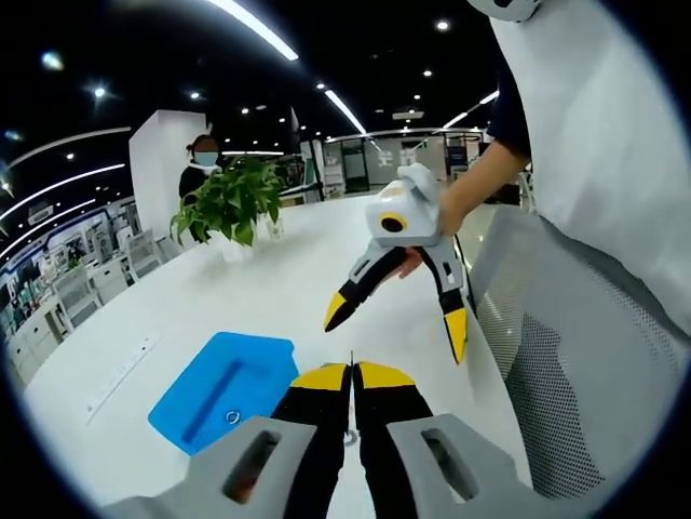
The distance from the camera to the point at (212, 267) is 68.5 centimeters.
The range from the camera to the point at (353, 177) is 546.8 centimeters.
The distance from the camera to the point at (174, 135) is 216.6 centimeters.
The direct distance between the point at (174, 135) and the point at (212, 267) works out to 311.5 centimeters.
